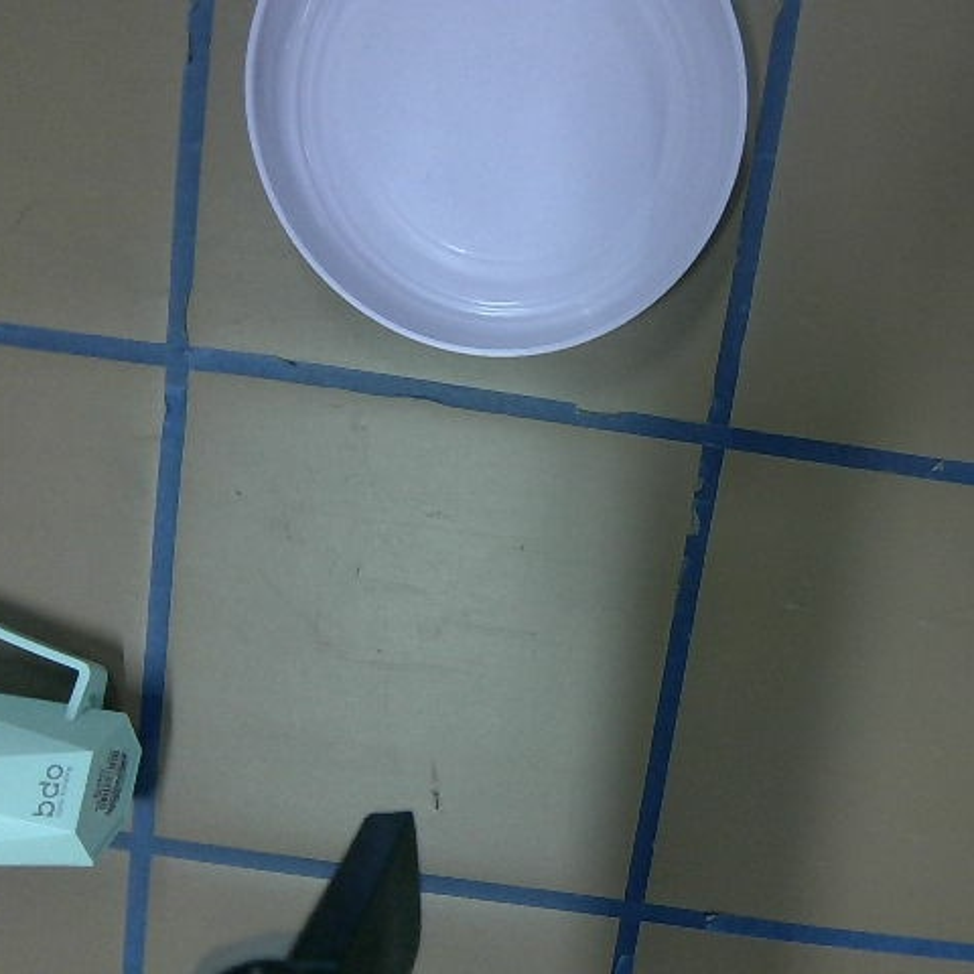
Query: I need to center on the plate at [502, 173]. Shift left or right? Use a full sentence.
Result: To grasp the plate at [502, 173], the jaws have to slide left.
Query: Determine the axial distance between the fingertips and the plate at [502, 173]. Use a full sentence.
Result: The approach-axis offset between the TCP and the plate at [502, 173] is 26.0 cm.
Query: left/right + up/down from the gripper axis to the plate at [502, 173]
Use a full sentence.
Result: To center the plate at [502, 173] on the tool axis, the gripper moves 6.7 cm to the left and 16.4 cm up.
